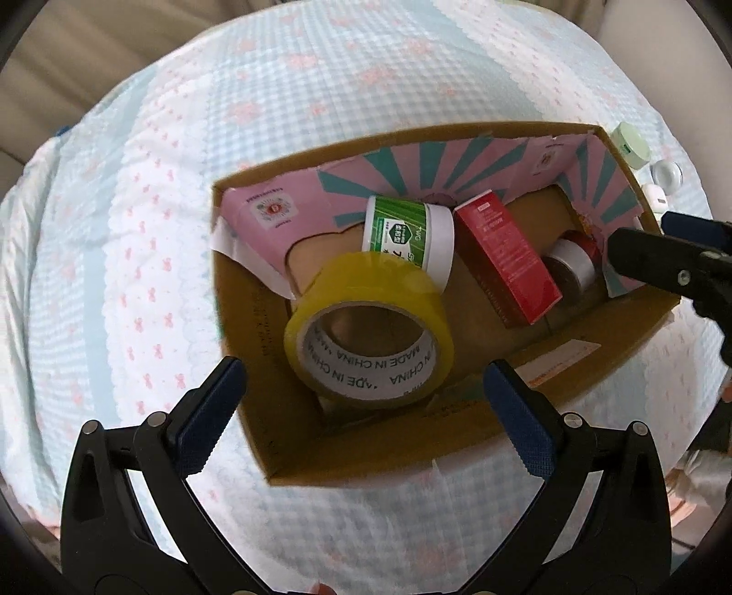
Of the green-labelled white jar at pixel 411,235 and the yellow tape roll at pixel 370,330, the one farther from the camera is the yellow tape roll.
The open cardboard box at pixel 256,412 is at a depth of 123 millimetres.
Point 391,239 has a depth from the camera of 166 millimetres.
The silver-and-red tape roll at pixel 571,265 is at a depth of 175 millimetres.
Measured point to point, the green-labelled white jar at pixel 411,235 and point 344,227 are 76 millimetres apart.
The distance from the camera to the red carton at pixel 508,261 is 190 millimetres.
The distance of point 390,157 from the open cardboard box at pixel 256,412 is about 165 millimetres.
